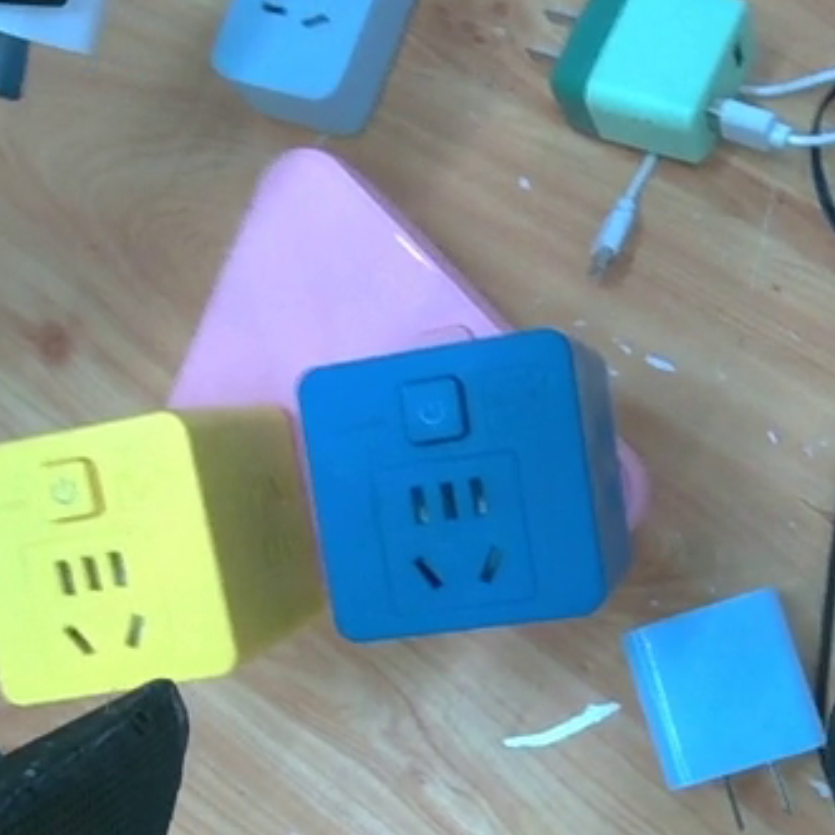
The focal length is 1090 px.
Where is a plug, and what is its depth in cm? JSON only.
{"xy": [457, 432], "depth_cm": 21.9}
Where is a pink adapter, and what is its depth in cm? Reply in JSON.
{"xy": [339, 288], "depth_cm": 28.5}
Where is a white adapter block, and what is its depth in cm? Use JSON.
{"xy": [316, 18], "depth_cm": 31.5}
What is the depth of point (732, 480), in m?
0.303
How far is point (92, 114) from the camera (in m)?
0.359
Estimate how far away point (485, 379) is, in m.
0.219
